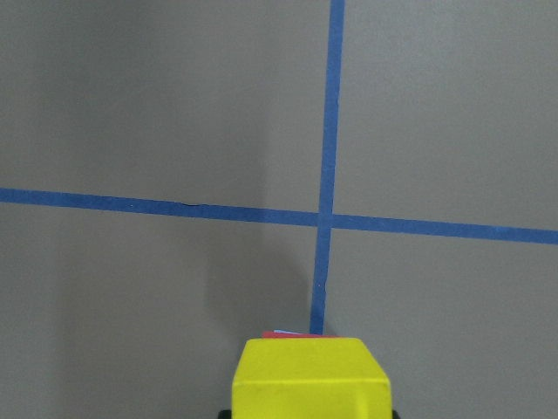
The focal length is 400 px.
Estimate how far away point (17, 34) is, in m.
0.279
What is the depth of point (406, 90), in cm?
28.5
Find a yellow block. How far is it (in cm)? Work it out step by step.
Position in the image: (323, 377)
Edge pixels: (234, 378), (387, 378)
Span in the image = 387 - 234 = 153 px
Physical span: about 5.6 cm
Distance from the camera = focal length * physical span / span in the image = 400 * 5.6 / 153 = 14.6 cm
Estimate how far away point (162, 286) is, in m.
0.287
